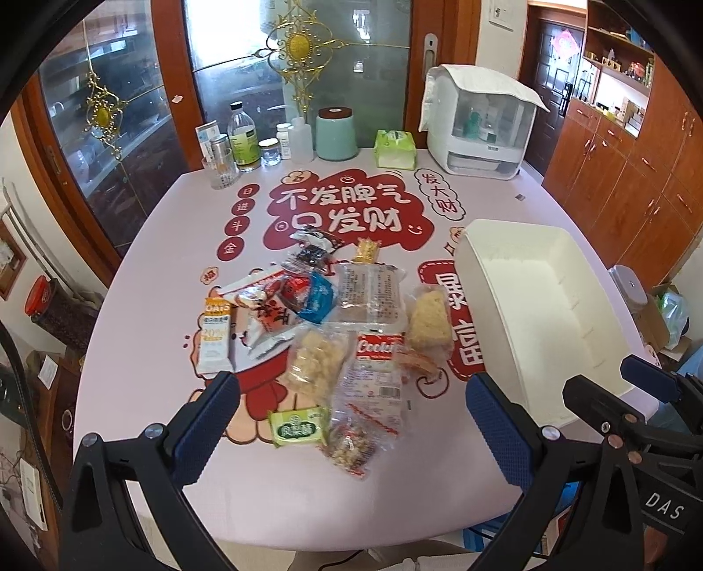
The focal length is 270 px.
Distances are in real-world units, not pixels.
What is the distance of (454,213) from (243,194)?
1.581 ft

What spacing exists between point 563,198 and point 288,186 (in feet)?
7.208

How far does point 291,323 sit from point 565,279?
0.486 m

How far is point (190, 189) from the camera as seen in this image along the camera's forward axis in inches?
24.03

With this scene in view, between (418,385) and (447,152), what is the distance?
1.799 feet

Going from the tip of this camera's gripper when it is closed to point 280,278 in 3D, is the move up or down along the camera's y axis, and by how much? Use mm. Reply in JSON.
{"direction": "up", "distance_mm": 61}

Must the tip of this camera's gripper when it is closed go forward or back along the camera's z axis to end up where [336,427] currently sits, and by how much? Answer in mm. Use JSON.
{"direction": "forward", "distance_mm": 133}

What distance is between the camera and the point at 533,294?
39.4cm

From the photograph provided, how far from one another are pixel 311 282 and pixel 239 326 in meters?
0.125

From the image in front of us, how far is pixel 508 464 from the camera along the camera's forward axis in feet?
0.212

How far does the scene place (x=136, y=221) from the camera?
4.121 feet

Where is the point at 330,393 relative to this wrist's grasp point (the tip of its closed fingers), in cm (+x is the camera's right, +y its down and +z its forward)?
(-2.2, 7.6, 16.7)

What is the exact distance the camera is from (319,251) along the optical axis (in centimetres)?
42.7

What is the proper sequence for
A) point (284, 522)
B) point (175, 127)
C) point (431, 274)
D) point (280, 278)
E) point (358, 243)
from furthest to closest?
point (175, 127), point (358, 243), point (431, 274), point (280, 278), point (284, 522)

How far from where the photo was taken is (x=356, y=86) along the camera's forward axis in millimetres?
584

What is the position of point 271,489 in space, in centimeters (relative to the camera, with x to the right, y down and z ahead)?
(-9.0, 21.9, 24.3)

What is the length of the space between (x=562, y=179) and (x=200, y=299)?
2469 millimetres

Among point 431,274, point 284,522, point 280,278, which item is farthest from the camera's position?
point 431,274

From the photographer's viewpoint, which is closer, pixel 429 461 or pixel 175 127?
pixel 429 461

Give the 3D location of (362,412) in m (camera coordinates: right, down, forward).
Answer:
(0.013, 0.117, 0.258)

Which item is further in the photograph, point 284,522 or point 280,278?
point 280,278

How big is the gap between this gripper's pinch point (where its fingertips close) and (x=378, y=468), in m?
0.207

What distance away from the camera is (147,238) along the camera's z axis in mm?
501

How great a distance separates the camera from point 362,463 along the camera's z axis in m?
0.247

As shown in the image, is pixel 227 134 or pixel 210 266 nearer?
pixel 210 266

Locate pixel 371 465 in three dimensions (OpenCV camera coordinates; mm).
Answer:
(25, 190, 262)

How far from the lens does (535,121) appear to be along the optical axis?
2.006 m
